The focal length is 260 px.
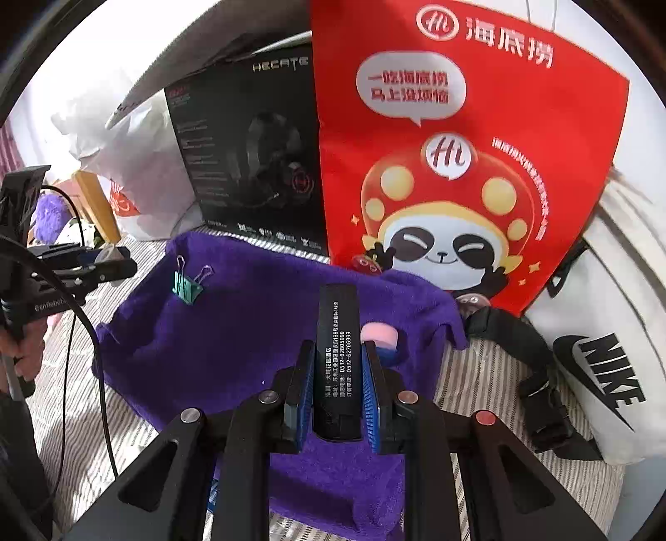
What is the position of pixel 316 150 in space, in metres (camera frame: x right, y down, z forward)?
(-0.019, -0.117, 0.205)

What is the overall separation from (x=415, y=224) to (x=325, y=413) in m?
0.16

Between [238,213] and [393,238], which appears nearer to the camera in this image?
[393,238]

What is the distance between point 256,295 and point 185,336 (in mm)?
94

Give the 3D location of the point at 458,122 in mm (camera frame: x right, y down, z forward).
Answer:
(80, -107, 132)

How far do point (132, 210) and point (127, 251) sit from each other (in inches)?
5.34

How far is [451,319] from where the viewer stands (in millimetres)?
197

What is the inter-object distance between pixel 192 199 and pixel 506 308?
439 mm

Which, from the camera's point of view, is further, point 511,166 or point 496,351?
point 496,351

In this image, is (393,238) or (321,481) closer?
(321,481)

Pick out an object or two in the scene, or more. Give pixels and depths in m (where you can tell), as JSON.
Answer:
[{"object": "green binder clip", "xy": [187, 285], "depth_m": 0.259}, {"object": "white Nike bag", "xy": [603, 366]}, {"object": "purple towel", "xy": [233, 333], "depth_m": 0.239}]

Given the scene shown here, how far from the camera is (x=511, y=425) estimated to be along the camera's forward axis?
0.17 metres

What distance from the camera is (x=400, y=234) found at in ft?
0.70

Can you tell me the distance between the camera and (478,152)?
14.0 cm

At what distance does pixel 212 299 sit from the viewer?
0.27m

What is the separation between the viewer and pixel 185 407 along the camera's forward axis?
18.7 cm

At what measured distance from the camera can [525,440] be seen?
6.07 inches

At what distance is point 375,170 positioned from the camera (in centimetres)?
18.4
